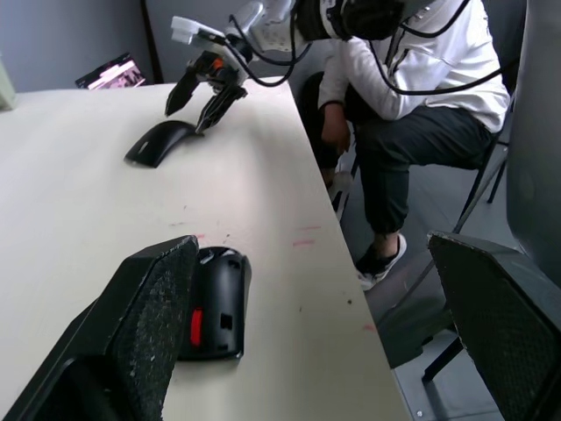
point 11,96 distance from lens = 0.612m
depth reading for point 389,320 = 0.464m
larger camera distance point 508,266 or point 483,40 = Point 483,40
